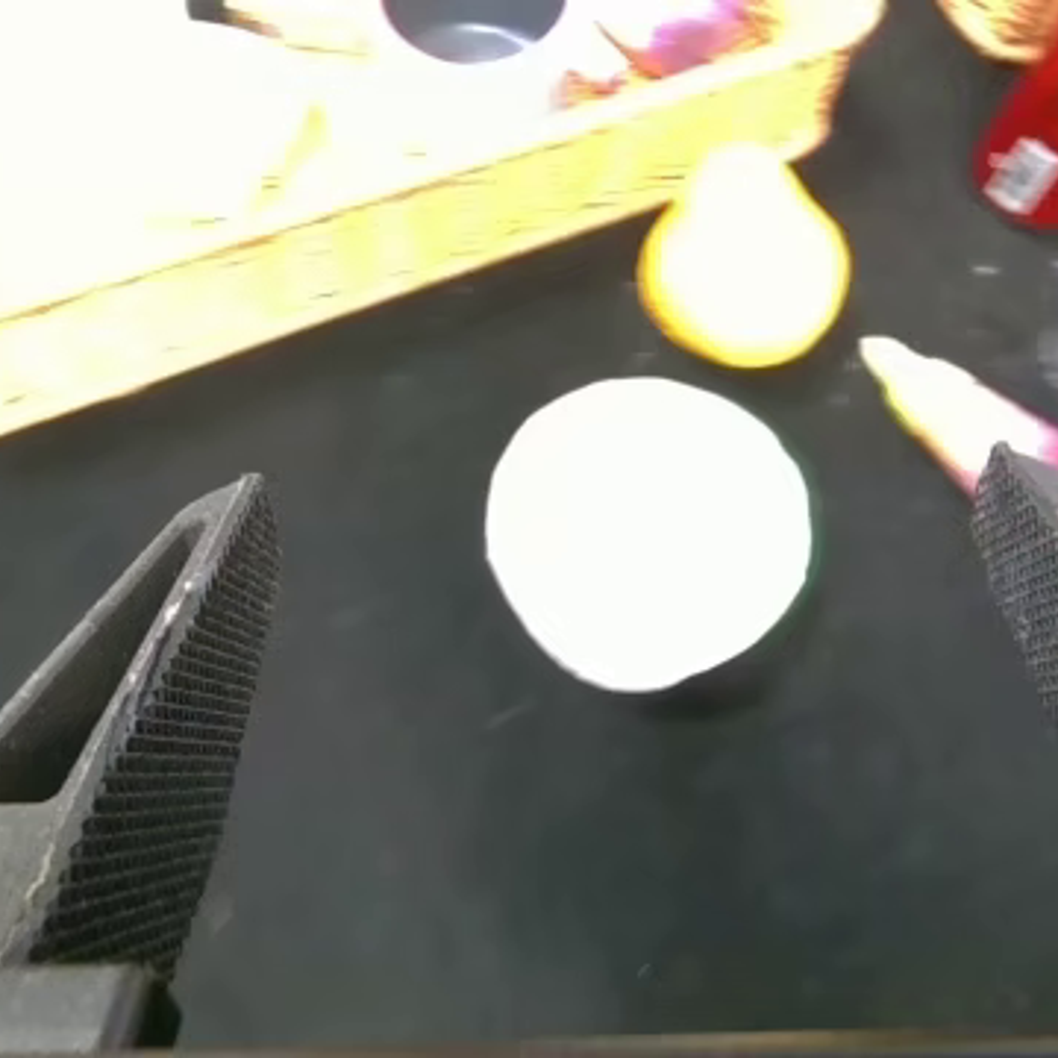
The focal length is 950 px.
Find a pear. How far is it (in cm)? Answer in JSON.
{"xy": [747, 248], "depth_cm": 32.9}
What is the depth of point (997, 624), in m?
0.348
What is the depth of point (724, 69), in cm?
35.0
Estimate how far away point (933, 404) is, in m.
0.357
